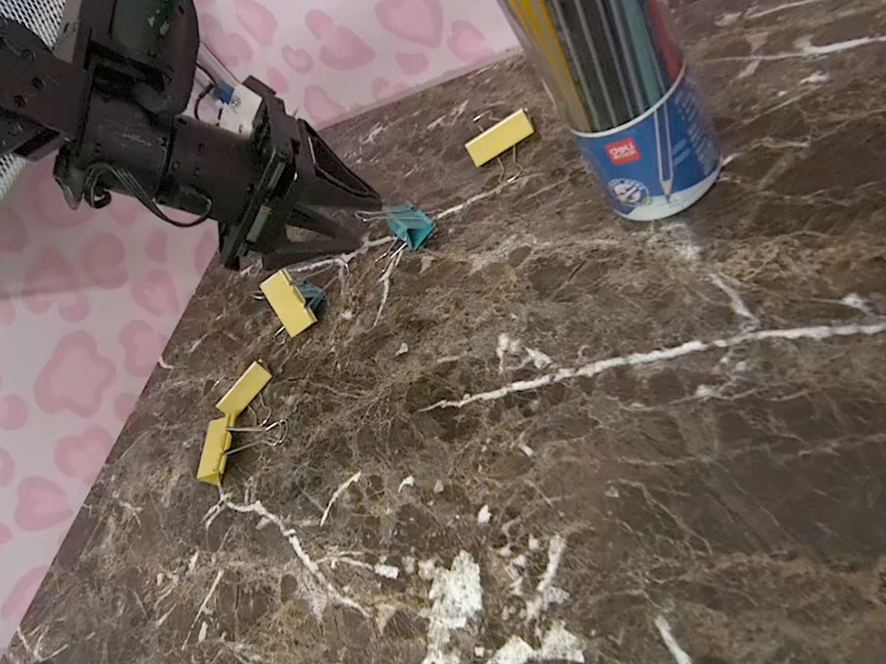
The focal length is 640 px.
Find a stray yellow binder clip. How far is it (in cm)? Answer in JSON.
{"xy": [216, 443], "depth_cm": 52.2}
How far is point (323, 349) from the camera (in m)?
0.531
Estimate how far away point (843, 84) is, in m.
0.346
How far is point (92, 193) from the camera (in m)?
0.374
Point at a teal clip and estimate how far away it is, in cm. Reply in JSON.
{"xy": [406, 218], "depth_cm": 52.1}
